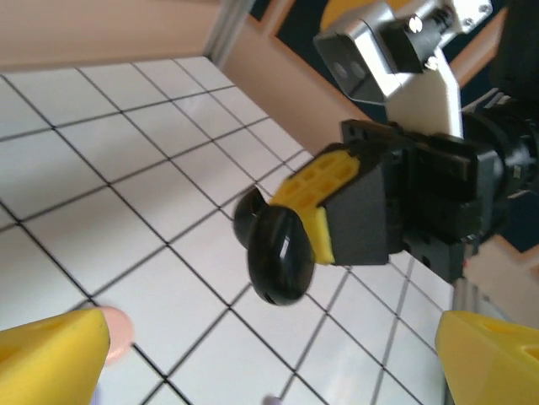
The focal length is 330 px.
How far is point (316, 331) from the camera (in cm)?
41.2
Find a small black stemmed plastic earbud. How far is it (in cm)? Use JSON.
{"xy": [272, 234], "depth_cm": 13.4}
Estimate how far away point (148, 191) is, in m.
0.413
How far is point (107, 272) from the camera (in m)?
0.326
